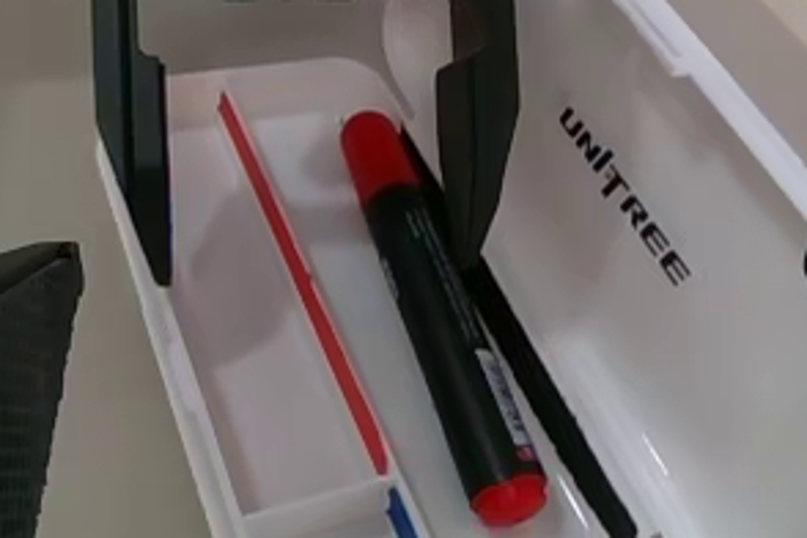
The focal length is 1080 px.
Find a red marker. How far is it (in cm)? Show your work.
Position in the image: (437, 317)
Endpoints: (407, 331), (474, 306)
Size in the image = sqrt((474 - 407)^2 + (331 - 306)^2) = 72 px
True size ≈ 1.8 cm
Depth = focal length * true size / size in the image = 1080 * 1.8 / 72 = 27.0 cm
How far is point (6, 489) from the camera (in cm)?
8.2
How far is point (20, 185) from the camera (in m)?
0.30
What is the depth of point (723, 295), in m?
0.22
